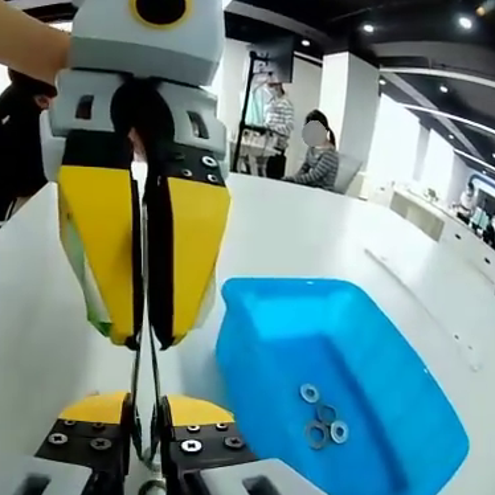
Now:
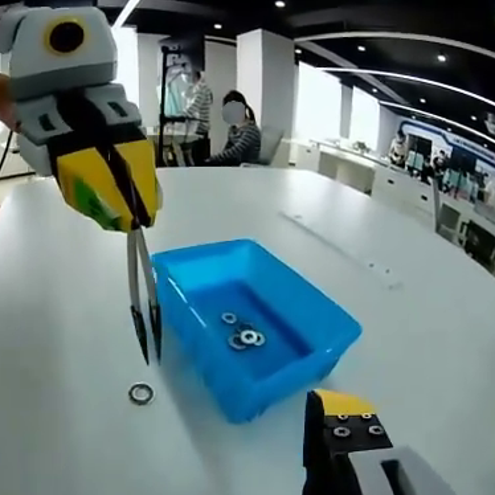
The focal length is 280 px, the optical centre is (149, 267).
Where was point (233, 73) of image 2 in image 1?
[316, 94]
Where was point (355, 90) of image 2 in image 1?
[432, 133]
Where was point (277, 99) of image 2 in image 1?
[357, 128]
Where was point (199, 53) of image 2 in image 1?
[287, 63]
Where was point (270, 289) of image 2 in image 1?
[368, 358]
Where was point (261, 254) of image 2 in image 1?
[367, 307]
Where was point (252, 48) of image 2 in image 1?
[337, 71]
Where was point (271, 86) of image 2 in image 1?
[353, 114]
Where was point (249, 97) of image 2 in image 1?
[331, 120]
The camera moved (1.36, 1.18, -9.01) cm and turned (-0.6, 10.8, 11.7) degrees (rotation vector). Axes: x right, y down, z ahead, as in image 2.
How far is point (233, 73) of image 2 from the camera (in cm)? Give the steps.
Same point in image 1: (316, 94)
Lens distortion: too large to triangulate
Estimated depth ~ 374.8 cm
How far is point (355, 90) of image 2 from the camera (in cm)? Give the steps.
Same point in image 1: (432, 133)
Lens distortion: too large to triangulate
Estimated depth ~ 372.2 cm
